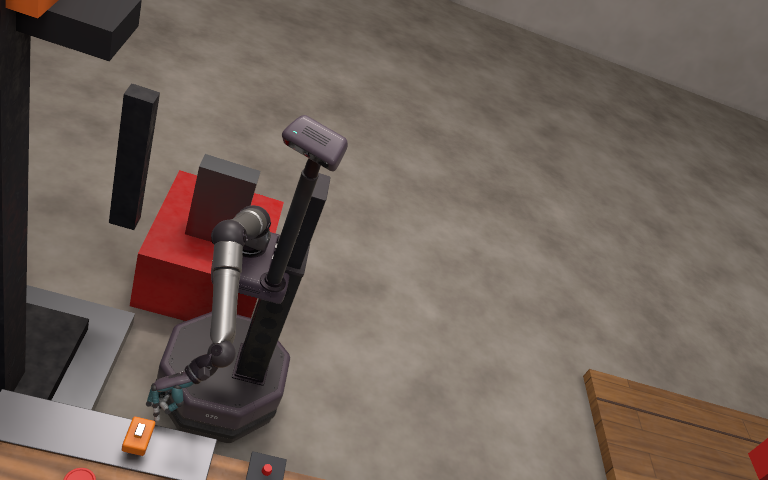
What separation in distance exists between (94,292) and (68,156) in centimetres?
101.5

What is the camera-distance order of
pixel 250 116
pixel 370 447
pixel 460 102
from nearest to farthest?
pixel 370 447
pixel 250 116
pixel 460 102

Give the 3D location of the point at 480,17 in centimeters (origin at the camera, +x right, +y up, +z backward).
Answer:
(111.1, 256.1, -775.9)

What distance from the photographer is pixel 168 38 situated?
5.034 meters

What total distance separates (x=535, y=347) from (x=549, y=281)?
0.665 m

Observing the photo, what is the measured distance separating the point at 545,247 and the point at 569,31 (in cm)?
427.3

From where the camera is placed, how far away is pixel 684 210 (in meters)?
5.897

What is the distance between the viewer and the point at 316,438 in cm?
297.0

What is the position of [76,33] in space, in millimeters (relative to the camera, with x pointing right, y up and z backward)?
(-734, 493, -1609)

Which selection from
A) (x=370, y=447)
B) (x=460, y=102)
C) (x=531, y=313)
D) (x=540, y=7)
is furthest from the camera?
(x=540, y=7)

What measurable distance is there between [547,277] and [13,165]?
3379 millimetres

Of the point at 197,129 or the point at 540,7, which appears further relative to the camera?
the point at 540,7

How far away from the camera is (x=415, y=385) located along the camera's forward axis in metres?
3.387

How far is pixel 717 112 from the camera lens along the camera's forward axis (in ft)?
26.848

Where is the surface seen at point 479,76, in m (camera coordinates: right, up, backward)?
(0.922, 1.578, -6.506)

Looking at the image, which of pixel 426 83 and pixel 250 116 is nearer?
pixel 250 116

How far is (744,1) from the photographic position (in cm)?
767.8

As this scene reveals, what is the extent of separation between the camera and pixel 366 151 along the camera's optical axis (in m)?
4.828

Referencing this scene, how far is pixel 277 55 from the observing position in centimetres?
542.2

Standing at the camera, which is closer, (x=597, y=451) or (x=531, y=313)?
(x=597, y=451)

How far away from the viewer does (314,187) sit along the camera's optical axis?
2032mm

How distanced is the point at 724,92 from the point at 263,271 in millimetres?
7895

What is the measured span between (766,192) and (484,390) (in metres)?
4.895
